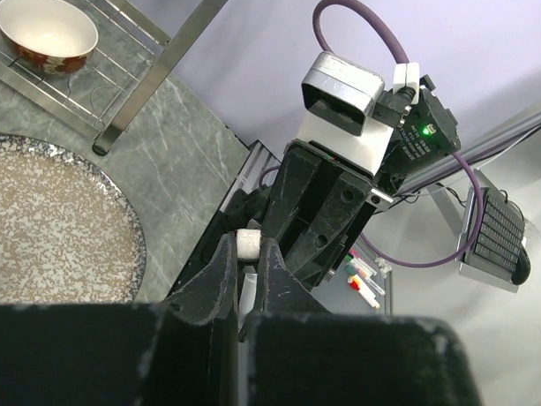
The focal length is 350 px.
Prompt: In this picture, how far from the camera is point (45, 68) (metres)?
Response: ~0.455 metres

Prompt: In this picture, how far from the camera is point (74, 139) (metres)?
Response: ~0.500 metres

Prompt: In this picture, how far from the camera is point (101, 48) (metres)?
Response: ~0.621 metres

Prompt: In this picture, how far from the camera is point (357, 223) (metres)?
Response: ~0.243 metres

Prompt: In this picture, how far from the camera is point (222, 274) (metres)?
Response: ~0.099 metres

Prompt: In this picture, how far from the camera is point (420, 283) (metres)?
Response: ~1.081 metres

